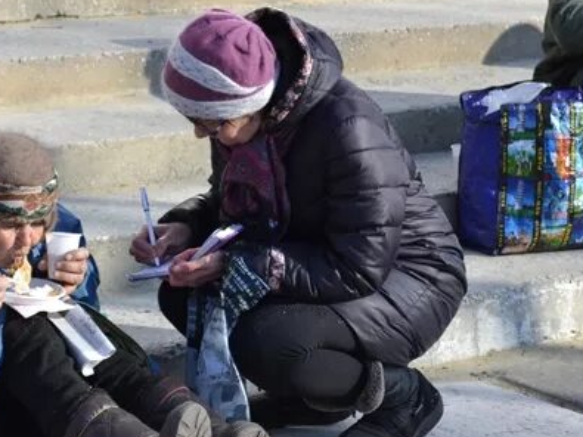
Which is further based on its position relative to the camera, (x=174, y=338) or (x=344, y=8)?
(x=344, y=8)

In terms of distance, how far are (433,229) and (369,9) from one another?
2.64 m

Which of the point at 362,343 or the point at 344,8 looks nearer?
the point at 362,343

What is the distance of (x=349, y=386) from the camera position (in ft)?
14.4

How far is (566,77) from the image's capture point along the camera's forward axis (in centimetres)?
610

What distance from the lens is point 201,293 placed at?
4386 millimetres

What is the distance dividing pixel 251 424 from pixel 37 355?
49 centimetres

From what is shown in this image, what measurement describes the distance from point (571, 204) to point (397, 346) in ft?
4.71

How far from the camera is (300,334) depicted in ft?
14.2

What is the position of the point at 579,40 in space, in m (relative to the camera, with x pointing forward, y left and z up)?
(5.88, -0.89, 0.55)

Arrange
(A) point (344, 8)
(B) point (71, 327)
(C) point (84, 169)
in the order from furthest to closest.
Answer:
1. (A) point (344, 8)
2. (C) point (84, 169)
3. (B) point (71, 327)

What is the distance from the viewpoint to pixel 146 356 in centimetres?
444

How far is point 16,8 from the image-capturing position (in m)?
6.35

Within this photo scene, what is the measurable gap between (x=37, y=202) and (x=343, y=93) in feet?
2.55

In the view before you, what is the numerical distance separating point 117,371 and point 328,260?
54 centimetres

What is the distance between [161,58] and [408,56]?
1109 millimetres

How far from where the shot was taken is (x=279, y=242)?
14.4 ft

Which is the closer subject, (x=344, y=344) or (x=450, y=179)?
(x=344, y=344)

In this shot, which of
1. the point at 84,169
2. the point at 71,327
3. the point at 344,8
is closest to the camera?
the point at 71,327

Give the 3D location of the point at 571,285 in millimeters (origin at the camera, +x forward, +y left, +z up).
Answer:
(5503, -814, -195)

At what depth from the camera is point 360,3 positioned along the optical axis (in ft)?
23.5

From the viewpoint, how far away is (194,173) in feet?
19.1

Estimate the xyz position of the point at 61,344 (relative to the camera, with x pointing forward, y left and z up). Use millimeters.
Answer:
(4118, 505, -277)
